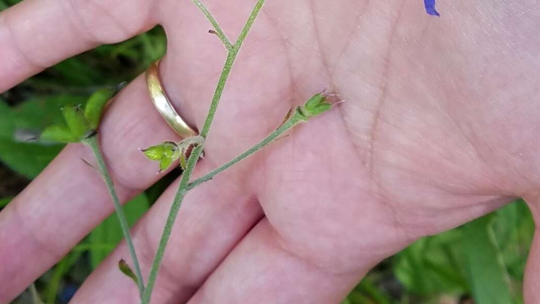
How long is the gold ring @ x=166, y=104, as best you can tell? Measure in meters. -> Roughly 0.022 m at its longest.
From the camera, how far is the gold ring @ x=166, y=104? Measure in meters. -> It's 0.324 m away.
